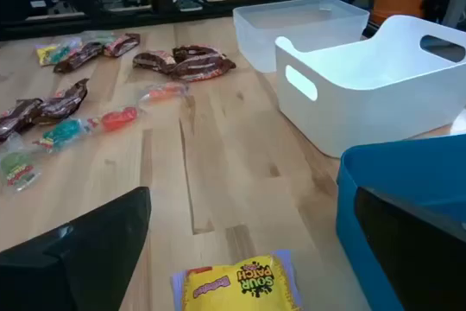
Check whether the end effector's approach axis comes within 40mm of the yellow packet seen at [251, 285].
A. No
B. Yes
A
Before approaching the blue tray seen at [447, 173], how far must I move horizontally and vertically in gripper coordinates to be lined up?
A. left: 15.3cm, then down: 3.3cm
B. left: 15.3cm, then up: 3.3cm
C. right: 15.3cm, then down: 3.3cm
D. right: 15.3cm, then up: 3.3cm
C
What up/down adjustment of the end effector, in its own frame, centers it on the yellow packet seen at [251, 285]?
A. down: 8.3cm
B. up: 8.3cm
A
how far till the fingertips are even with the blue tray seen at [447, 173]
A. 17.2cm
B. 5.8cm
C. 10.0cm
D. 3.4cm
C
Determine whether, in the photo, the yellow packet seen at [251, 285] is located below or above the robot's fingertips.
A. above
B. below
B
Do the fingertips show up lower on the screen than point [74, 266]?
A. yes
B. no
B
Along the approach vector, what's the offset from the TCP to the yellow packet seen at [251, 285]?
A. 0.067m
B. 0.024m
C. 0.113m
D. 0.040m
D
